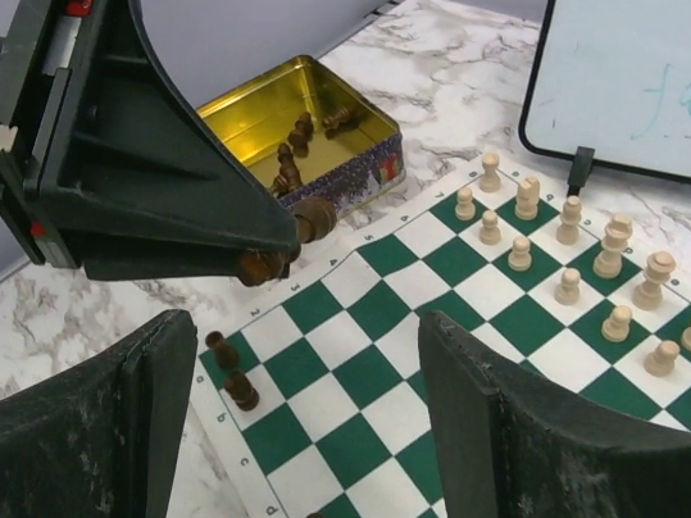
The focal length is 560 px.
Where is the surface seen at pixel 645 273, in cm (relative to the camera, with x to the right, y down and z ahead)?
(19.4, 0.9, 36.6)

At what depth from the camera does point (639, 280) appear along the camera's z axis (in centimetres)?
39.7

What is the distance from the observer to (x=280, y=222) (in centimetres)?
19.4

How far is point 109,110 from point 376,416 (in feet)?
0.848

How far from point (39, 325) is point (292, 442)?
0.261m

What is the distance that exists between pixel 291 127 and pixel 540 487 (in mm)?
543

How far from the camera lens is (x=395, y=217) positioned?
0.472 meters

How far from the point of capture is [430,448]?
1.150 feet

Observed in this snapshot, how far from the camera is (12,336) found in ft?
1.538

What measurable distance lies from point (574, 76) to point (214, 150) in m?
0.343

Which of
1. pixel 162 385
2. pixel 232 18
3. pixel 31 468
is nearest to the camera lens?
pixel 31 468

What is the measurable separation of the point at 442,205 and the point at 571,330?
0.147 meters

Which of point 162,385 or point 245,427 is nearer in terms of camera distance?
point 162,385

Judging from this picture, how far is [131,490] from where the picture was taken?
3.92 inches

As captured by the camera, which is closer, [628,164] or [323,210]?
[323,210]

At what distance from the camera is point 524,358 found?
1.234 ft

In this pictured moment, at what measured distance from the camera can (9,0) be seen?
1.495 ft

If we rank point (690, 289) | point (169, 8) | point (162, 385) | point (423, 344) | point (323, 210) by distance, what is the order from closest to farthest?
point (162, 385) → point (423, 344) → point (323, 210) → point (690, 289) → point (169, 8)

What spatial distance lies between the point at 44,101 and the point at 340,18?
0.594 metres

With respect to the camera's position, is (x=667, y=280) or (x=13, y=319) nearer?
(x=667, y=280)

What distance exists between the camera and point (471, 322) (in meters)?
0.399

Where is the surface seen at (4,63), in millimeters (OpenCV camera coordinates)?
(-108, -62, 169)

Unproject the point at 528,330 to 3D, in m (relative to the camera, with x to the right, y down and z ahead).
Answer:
(0.126, 0.049, 0.388)
